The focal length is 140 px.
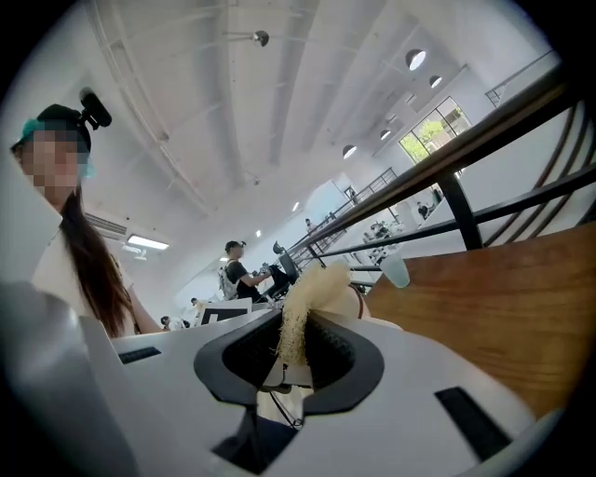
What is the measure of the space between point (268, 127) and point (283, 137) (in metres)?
0.592

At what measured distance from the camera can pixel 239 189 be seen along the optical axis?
4.097m

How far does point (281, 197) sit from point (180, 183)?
2.855 meters

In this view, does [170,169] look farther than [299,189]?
No

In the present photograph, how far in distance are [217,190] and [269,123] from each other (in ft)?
7.208

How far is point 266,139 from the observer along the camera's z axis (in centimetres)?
310.5

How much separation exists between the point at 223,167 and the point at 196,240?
7.689ft

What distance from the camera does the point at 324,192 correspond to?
503.5 cm

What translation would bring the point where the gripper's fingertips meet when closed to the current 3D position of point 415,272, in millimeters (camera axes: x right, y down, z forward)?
(444, 64, 301)

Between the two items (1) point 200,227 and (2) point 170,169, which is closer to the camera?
(2) point 170,169

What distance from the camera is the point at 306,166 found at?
4461 mm

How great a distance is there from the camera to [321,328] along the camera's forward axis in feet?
0.246

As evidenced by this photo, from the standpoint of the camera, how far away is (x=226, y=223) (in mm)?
4043

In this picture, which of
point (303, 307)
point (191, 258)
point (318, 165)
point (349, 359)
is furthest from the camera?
point (318, 165)

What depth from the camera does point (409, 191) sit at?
420 millimetres

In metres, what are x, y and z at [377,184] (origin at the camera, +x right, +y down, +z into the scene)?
(3.262, -2.134, 4.832)

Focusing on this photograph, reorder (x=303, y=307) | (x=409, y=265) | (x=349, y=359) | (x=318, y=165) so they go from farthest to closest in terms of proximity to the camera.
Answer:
(x=318, y=165)
(x=409, y=265)
(x=303, y=307)
(x=349, y=359)

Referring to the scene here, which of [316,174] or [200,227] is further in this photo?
[316,174]

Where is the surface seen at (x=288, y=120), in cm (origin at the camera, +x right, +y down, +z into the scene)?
(-13.5, -296.5, 290.9)

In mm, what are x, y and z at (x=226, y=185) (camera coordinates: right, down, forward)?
(-1867, -1506, 3601)

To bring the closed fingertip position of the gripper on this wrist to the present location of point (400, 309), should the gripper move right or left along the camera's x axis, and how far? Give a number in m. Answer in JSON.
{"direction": "right", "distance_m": 0.331}

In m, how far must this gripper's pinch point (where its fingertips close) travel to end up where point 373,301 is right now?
0.507

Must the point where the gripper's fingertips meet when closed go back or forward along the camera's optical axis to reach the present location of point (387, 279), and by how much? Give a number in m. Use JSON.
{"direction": "forward", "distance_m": 0.393}

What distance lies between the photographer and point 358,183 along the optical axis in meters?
4.859

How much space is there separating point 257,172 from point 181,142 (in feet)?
7.432

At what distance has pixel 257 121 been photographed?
2.557 m

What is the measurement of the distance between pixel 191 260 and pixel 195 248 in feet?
1.278
